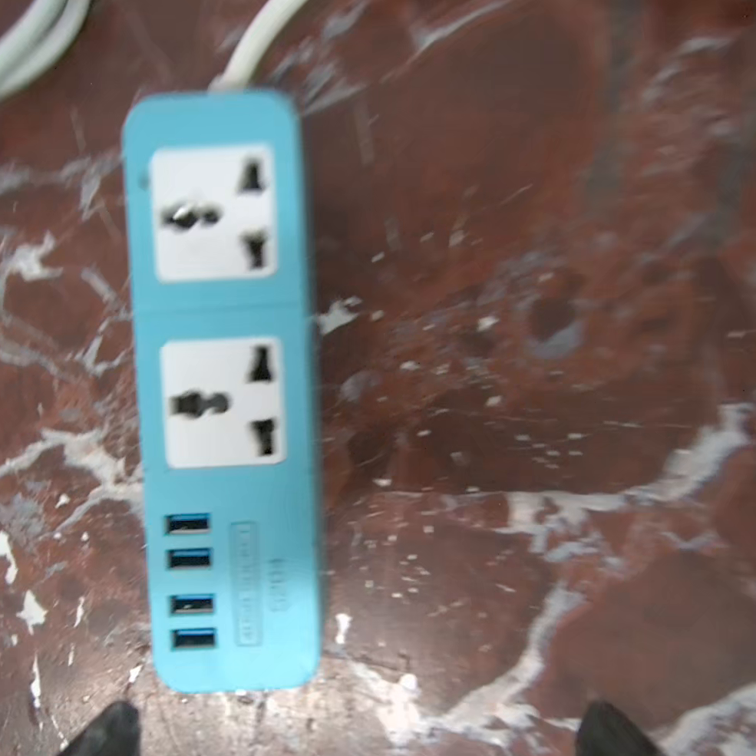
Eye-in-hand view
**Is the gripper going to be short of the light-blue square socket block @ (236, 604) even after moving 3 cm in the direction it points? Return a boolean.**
true

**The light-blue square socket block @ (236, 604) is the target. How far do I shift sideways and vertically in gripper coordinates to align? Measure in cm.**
left 3.2, then down 2.2

